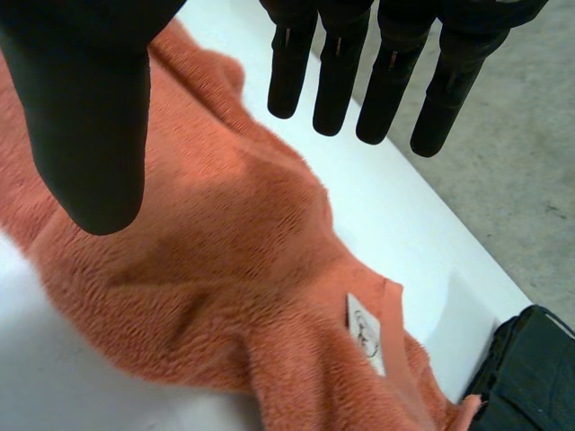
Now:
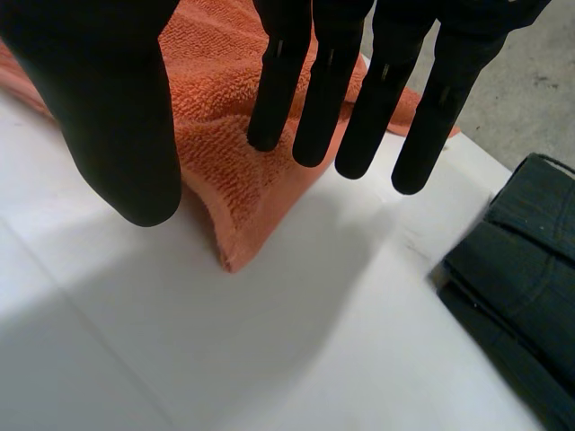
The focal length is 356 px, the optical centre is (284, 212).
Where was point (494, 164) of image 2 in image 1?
[499, 274]
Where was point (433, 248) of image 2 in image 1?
[446, 394]
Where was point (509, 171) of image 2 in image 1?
[511, 281]
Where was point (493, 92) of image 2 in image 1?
[508, 208]
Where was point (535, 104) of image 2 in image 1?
[543, 228]
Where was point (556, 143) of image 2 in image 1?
[557, 265]
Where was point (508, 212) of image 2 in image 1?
[513, 381]
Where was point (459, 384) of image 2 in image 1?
out of view
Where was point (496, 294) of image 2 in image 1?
out of view
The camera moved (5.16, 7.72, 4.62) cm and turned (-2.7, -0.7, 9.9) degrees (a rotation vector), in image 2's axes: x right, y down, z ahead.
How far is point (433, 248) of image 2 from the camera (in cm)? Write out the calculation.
Match in image 1: (446, 394)
Lens distortion: small
With the camera's turn undone = (446, 394) rotated by (2.7, 0.7, -9.9) degrees = (475, 344)
Disparity in y = 344 - 248 = 96 px
Pixels from centre = 344 - 212 = 132 px
Depth = (focal length * move down - pixels from centre * move ahead) / disparity = (356 * 7.72 - 132 * 4.62) / 96 = (2748.32 - 609.84) / 96 = 2138.48 / 96 = 22.3 cm
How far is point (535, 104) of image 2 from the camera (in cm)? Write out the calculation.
Match in image 1: (543, 228)
Lens distortion: small
With the camera's turn undone = (543, 228) rotated by (2.7, 0.7, -9.9) degrees = (548, 166)
Disparity in y = 166 - 104 = 62 px
Pixels from centre = 166 - 212 = -46 px
Depth = (focal length * move down - pixels from centre * move ahead) / disparity = (356 * 7.72 - (-46) * 4.62) / 62 = (2748.32 - (-212.52)) / 62 = 2960.84 / 62 = 47.8 cm
